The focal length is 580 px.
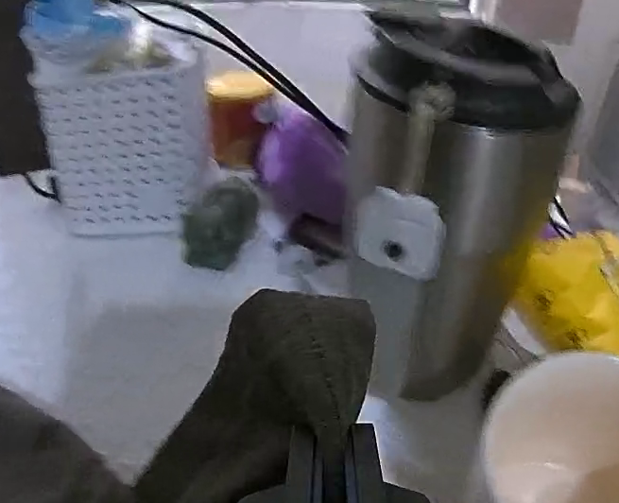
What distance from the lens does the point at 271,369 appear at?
12.9 cm

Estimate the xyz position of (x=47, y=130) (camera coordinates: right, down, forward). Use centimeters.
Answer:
(-16.2, -7.7, 33.3)

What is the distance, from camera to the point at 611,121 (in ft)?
6.401

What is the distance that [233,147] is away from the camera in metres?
0.442

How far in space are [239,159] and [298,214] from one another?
0.300 feet

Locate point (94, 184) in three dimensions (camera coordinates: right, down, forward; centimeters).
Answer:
(-13.9, -4.4, 35.9)

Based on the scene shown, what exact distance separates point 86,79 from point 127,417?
189mm

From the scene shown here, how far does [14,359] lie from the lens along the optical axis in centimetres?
29.4

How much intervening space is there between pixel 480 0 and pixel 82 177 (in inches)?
77.15

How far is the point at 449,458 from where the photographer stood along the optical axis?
256 millimetres

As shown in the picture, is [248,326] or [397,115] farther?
[397,115]

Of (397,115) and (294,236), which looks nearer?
(397,115)

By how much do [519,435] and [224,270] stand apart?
21.8 cm

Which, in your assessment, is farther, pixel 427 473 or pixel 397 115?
pixel 427 473

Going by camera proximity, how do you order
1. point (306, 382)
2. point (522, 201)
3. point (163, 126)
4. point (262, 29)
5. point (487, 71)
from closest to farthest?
point (306, 382) → point (487, 71) → point (522, 201) → point (163, 126) → point (262, 29)

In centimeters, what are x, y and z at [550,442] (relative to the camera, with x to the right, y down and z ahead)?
(9.3, 7.2, 20.4)

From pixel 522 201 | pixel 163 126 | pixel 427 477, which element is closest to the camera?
pixel 522 201

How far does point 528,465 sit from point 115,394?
0.200 meters

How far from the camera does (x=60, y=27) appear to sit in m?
0.306

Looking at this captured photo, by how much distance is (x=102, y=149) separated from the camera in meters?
0.342

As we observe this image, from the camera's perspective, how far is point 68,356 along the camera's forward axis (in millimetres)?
298

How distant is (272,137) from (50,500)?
0.922 ft

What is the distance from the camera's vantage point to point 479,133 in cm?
18.1
